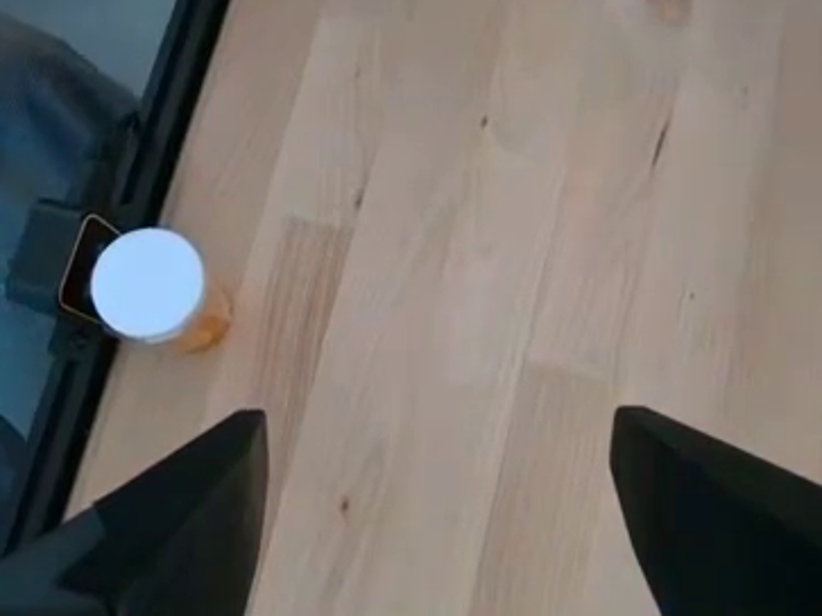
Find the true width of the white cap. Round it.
0.05 m
